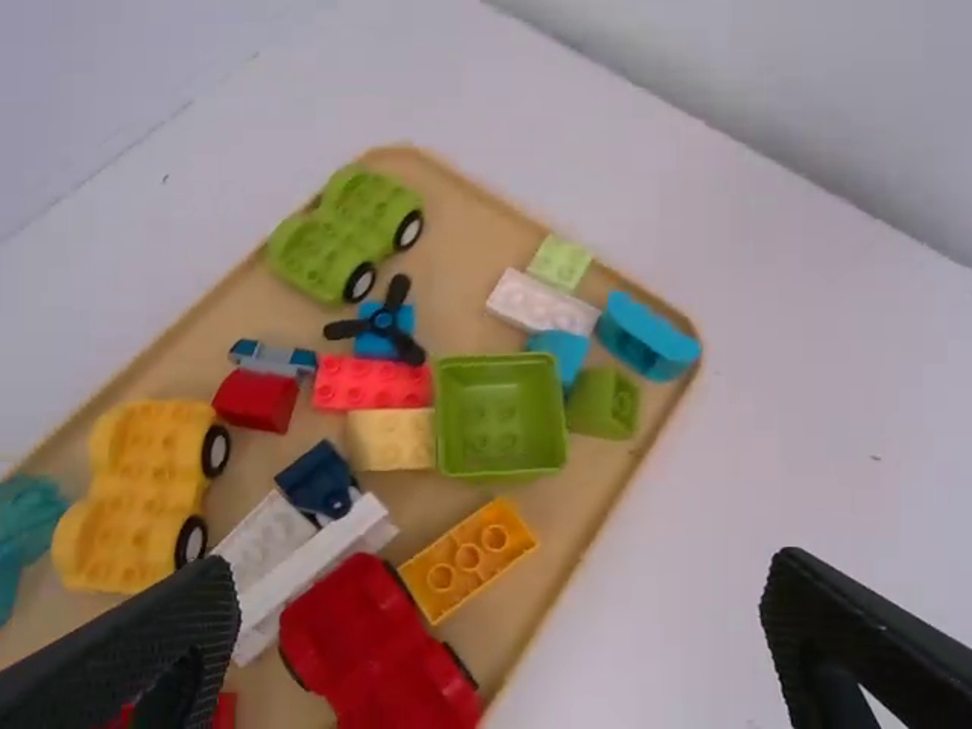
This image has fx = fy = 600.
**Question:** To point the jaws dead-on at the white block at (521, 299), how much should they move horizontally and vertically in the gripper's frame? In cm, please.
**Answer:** right by 1.4, down by 5.1

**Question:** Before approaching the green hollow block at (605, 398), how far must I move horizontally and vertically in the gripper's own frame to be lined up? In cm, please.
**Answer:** right by 5.8, down by 8.7

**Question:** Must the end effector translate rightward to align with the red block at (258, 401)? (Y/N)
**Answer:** N

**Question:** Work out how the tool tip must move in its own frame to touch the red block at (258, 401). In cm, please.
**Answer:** left by 12.6, down by 7.9, forward by 20.1

